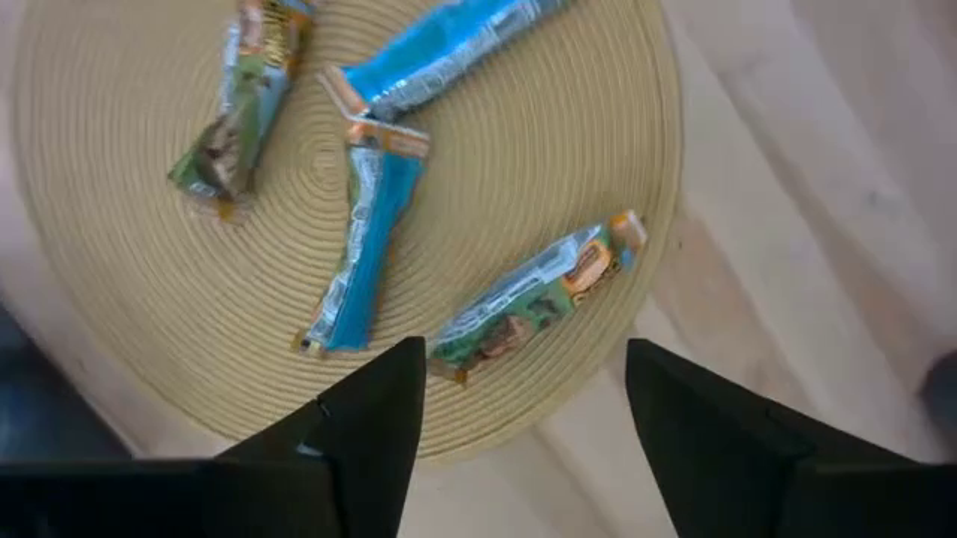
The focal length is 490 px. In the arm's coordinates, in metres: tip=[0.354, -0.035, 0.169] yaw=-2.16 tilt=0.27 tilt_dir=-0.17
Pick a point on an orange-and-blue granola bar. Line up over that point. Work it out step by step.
Orange-and-blue granola bar: pixel (534, 293)
Spot straight below the gripper: (534, 283)
Error right in the picture ~ 0.000 m
Error up in the picture ~ -0.005 m
Picture right, in the arm's axes = (cos(yaw), sin(yaw)) = (cos(-2.16), sin(-2.16)) = (-0.556, -0.831)
Picture up, in the arm's axes = (-sin(yaw), cos(yaw)) = (0.831, -0.556)
Move = error right * picture right + error up * picture up = 0.000 * (-0.556, -0.831) + (-0.005) * (0.831, -0.556) = (-0.004, 0.003) m
Goal = tip + move = (0.354, -0.035) + (-0.004, 0.003) = (0.350, -0.032) m
Length of the move = sqrt((-0.004)**2 + 0.003**2) = 0.005 m
Already lined up (within 0.02 m)? 0.005 < 0.02, so yes
